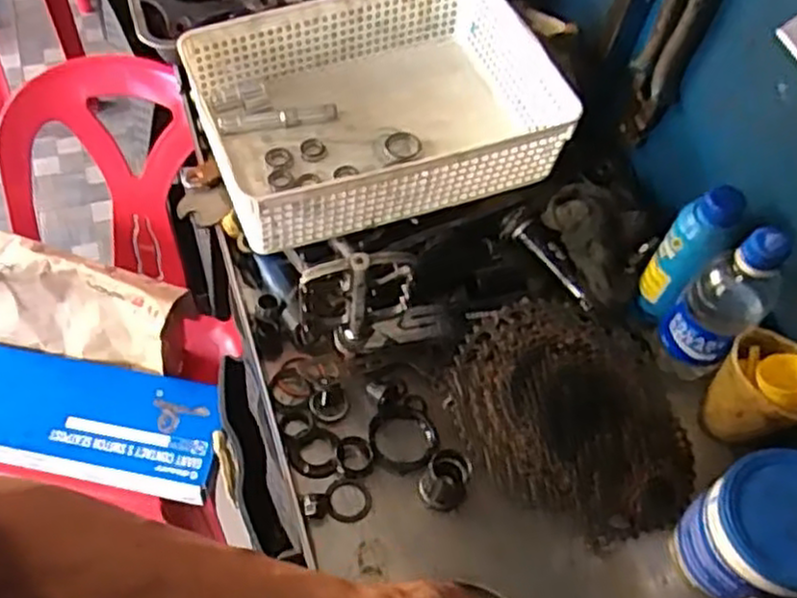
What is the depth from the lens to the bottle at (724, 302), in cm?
61.9
